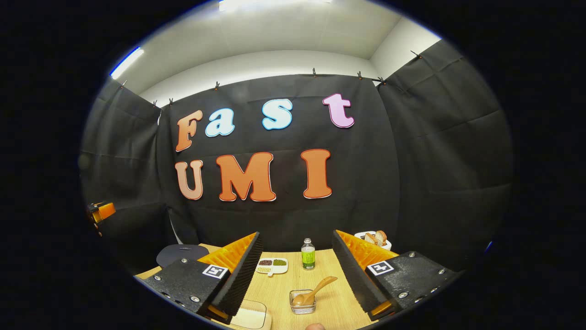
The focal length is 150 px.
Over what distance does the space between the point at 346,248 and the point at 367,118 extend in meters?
0.972

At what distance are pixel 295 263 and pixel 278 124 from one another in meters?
0.886

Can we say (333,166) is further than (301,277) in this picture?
Yes

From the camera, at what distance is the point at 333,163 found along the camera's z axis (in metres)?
0.825

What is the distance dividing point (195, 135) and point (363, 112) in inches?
46.69

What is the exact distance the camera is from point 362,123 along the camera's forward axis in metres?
0.835

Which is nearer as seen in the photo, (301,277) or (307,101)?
(301,277)

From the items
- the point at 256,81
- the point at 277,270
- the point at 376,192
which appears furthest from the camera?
the point at 256,81

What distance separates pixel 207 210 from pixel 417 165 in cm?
137.6

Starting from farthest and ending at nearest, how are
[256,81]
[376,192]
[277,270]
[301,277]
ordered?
1. [256,81]
2. [376,192]
3. [277,270]
4. [301,277]

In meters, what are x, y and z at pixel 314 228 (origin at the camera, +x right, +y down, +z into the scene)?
(0.119, 0.411, 0.803)

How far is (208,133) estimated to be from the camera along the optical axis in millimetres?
840

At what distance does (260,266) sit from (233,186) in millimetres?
541

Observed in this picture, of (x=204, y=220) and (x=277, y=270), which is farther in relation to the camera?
(x=204, y=220)

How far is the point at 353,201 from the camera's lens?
80.6 cm

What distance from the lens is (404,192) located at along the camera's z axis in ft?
2.384

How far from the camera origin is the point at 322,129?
32.62 inches

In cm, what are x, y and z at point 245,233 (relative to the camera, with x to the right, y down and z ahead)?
(-31.6, 46.8, 80.5)

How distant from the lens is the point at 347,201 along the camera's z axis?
31.83 inches

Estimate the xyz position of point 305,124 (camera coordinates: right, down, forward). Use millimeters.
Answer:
(63, -293, 825)

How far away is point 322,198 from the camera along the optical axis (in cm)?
81.4

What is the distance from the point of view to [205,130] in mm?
842

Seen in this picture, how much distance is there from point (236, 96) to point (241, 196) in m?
0.782
